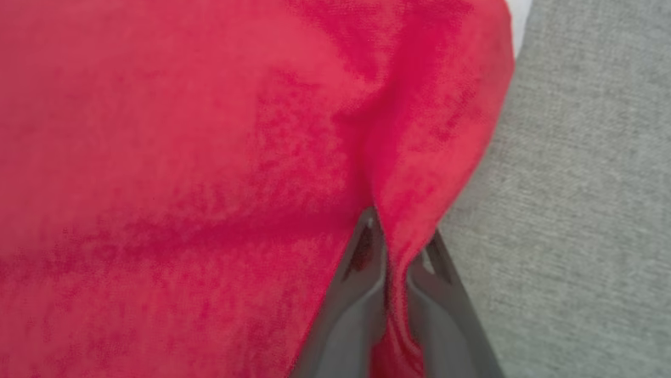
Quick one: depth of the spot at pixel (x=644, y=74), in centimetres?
Estimated at 10.7 centimetres.

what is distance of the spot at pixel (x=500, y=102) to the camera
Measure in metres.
The camera is 0.100 metres from the spot at pixel (x=500, y=102).

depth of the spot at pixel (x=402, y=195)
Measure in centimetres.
Approximately 9.4 centimetres.

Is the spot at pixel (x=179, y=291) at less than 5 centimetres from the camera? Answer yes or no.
no

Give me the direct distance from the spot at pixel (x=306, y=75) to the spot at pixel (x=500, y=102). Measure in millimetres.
The distance is about 51 millimetres.

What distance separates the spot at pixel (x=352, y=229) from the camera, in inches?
The depth is 4.0 inches.

